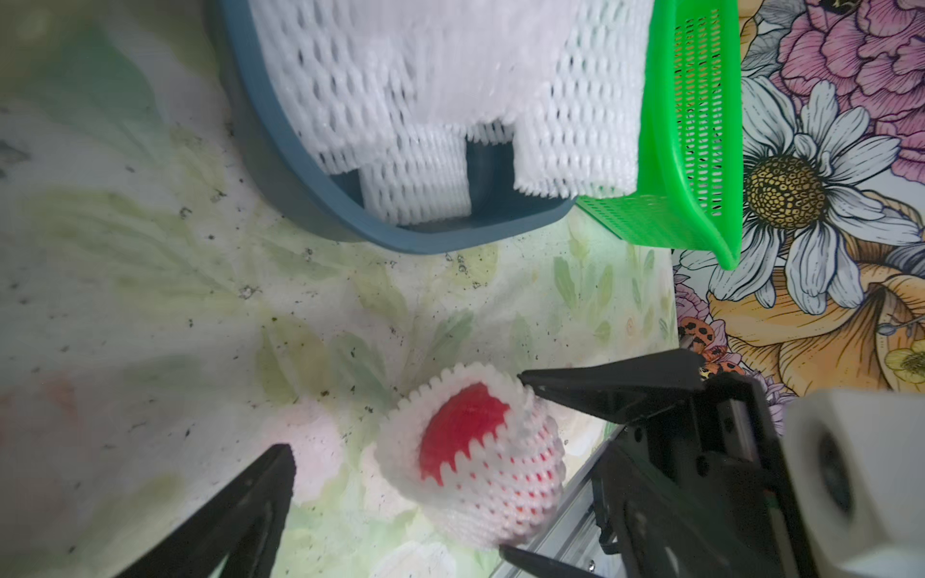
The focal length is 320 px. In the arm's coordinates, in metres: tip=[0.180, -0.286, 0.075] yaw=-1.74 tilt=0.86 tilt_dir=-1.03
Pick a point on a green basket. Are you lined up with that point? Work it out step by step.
Green basket: pixel (682, 211)
Spot straight below the gripper: (351, 403)
Gap right in the image ≈ 0.173 m
Gap up in the image ≈ 0.094 m
Image right, in the arm's axes = (cos(yaw), sin(yaw)) = (cos(-1.74), sin(-1.74)) = (-0.168, -0.986)
Image up, in the arm's axes = (-sin(yaw), cos(yaw)) = (0.986, -0.168)
Move = gap right * image right + gap up * image up = 0.173 * (-0.168, -0.986) + 0.094 * (0.986, -0.168) = (0.064, -0.186) m
New position = tip + move = (0.180, -0.286) + (0.064, -0.186) = (0.244, -0.472) m
Length of the move = sqrt(0.064^2 + (-0.186)^2) = 0.197 m
Lined up (within 0.02 m)? 0.197 >= 0.02, so no
